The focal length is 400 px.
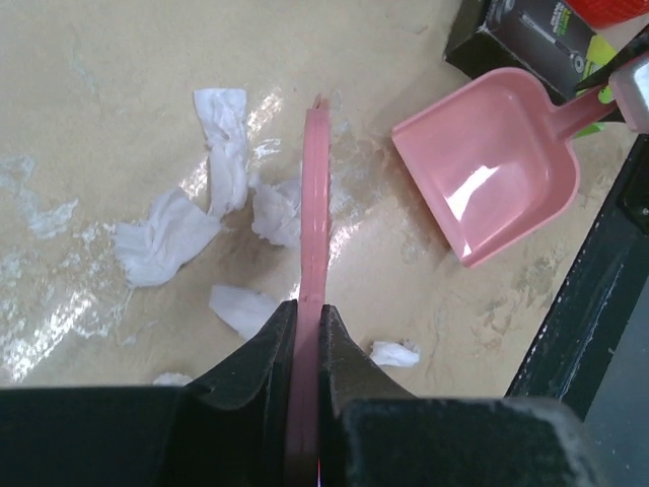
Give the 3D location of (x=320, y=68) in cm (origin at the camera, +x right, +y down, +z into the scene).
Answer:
(-0.9, -15.6, 34.5)

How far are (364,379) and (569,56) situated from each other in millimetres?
455

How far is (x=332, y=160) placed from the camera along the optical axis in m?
0.346

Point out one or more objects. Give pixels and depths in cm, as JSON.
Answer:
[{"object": "thin pink plastic paddle", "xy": [315, 203], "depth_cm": 15.3}, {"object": "beige stone-look table", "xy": [102, 82], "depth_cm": 27.7}]

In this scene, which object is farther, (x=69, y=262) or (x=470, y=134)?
(x=470, y=134)

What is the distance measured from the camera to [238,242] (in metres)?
0.310

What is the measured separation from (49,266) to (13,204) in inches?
1.77

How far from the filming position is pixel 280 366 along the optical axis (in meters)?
0.094

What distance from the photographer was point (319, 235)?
0.498ft

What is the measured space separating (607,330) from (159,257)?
507mm

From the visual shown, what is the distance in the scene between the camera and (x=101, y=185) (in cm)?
27.4

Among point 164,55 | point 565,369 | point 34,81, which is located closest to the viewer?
point 34,81

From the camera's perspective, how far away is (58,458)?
30 mm

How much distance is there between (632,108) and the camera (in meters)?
0.221

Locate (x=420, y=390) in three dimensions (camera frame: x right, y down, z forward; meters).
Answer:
(0.084, 0.135, 0.372)

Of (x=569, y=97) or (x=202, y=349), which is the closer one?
(x=202, y=349)

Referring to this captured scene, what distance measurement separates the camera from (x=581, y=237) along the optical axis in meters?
0.474

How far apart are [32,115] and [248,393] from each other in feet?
0.942
